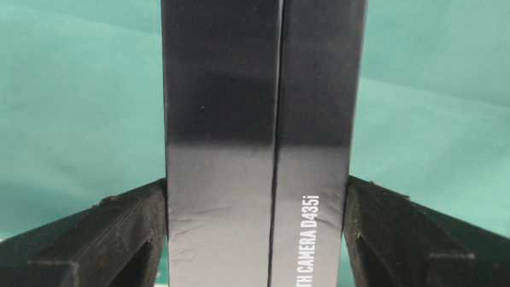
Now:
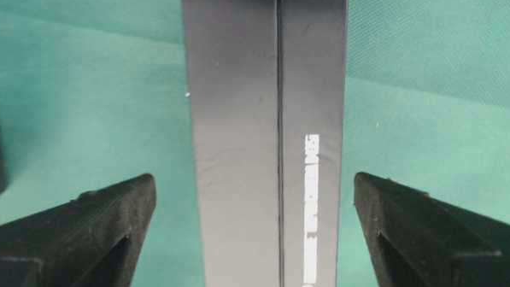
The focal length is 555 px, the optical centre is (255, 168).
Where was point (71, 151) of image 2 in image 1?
[138, 108]
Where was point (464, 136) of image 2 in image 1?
[371, 101]
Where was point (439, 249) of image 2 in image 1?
on the gripper
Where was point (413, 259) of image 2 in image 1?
on the gripper
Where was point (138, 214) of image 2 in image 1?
on the gripper
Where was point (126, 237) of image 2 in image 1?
on the gripper
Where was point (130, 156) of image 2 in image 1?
hidden
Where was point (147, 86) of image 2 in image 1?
hidden
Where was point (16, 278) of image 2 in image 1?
on the gripper
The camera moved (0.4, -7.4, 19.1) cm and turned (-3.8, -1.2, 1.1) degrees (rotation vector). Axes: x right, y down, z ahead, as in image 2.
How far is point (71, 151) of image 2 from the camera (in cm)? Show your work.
In image 1: (138, 108)
Lens distortion: small
Without the rotation = (138, 108) rotated by (3.8, 1.2, -1.1) degrees = (148, 73)
Disparity in y = 73 - 151 = -78 px
Pixels from centre = 73 - 168 = -95 px
Depth = (focal length · move down - pixels from centre · move ahead) / disparity = (555 · (-7.4) - (-95) · 19.1) / (-78) = (-4107 - (-1814.5)) / (-78) = -2292.5 / (-78) = 29.4 cm
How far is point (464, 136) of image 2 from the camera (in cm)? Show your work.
In image 1: (371, 101)
Lens distortion: small
Without the rotation = (371, 101) rotated by (3.8, 1.2, -1.1) degrees = (383, 61)
Disparity in x = 383 - 464 = -81 px
Pixels from centre = 383 - 255 = 128 px
Depth = (focal length · move right - pixels from centre · move ahead) / disparity = (555 · 0.4 - 128 · 19.1) / (-81) = (222 - 2444.8) / (-81) = -2222.8 / (-81) = 27.4 cm
